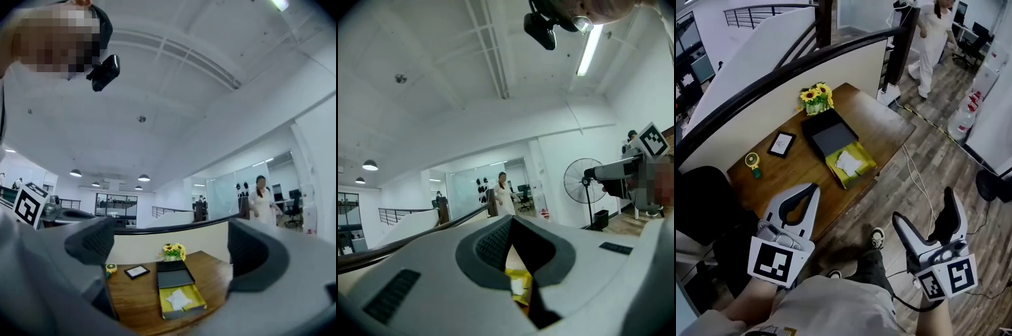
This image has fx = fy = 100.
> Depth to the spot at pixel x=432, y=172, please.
11.5 ft.
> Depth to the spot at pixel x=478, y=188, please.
13.6 ft.
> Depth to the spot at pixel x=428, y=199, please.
9.3 ft.
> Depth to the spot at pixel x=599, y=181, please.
0.7 ft.
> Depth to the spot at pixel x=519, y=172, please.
21.1 ft.
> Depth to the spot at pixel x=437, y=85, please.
5.1 ft.
